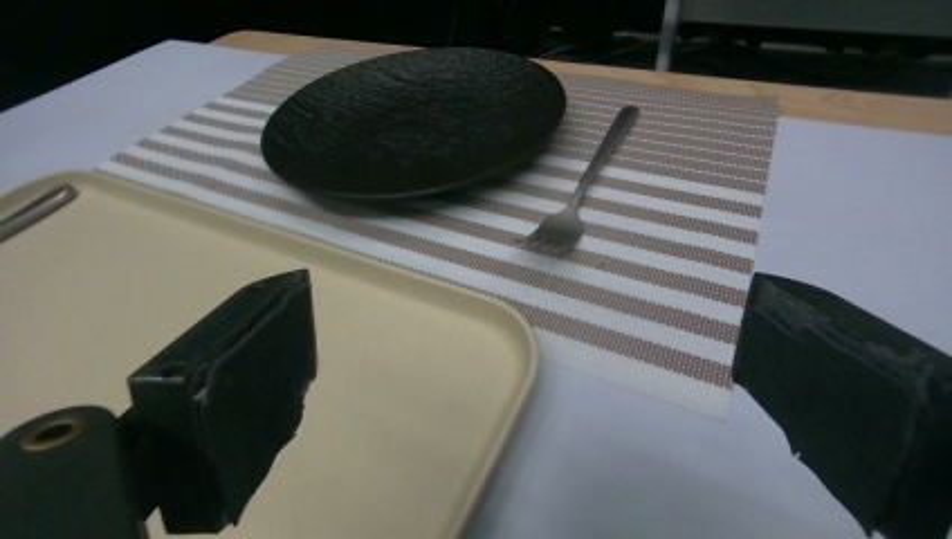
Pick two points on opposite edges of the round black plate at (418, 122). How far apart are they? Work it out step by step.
Actual size ~ 20.2 cm
Edges: (261, 145), (563, 102)
Size in pixels = sqrt((563 - 261)**2 + (145 - 102)**2) = 305 px
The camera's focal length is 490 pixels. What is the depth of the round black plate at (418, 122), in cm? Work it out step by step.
Depth = focal length * actual size / size in pixels = 490 * 20.2 / 305 = 32.5 cm
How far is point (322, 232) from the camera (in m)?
0.285
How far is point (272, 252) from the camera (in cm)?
27.0
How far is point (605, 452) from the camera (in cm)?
17.8
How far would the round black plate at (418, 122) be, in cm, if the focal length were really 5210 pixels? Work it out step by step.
Depth = focal length * actual size / size in pixels = 5210 * 20.2 / 305 = 345.1 cm
